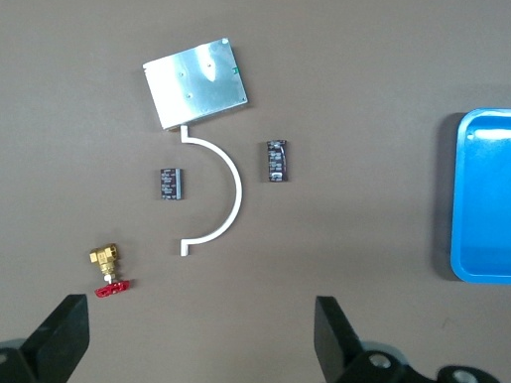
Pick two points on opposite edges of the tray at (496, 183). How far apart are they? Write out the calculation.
Physical span ≈ 25.9 cm
Edges: (495, 109), (495, 282)
Span in pixels = 282 − 109 = 173 px
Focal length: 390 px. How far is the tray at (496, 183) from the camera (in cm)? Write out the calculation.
Distance from the camera = focal length × physical span ÷ span in pixels = 390 × 25.9 ÷ 173 = 58.4 cm
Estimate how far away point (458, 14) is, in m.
0.590
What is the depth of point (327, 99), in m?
0.596
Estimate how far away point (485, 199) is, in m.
0.600
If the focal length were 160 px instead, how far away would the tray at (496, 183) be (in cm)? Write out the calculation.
Distance from the camera = focal length × physical span ÷ span in pixels = 160 × 25.9 ÷ 173 = 24.0 cm
